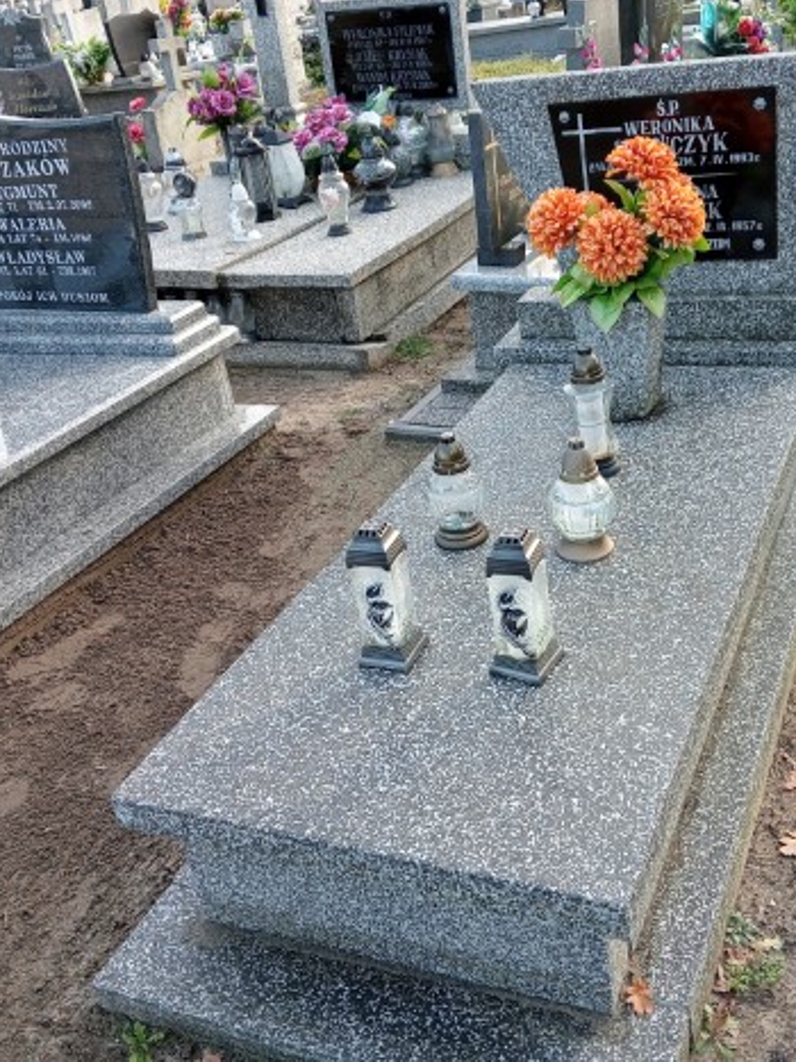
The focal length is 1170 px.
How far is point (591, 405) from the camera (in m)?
2.41
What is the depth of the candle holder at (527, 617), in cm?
187.0
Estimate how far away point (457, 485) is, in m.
2.23
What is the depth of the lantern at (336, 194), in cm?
486.1
